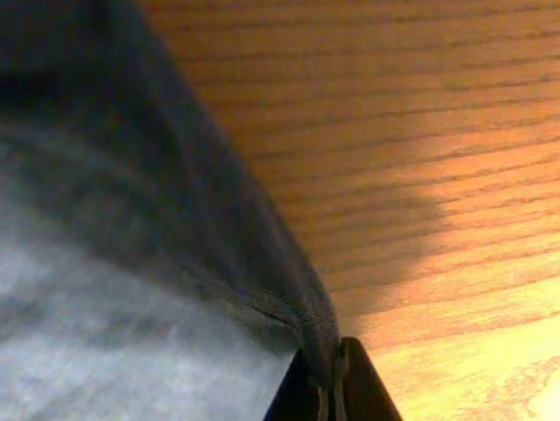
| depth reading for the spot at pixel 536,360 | 16.1 centimeters. |
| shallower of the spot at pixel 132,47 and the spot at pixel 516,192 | The spot at pixel 132,47. |
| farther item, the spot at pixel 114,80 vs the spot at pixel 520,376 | The spot at pixel 520,376. |
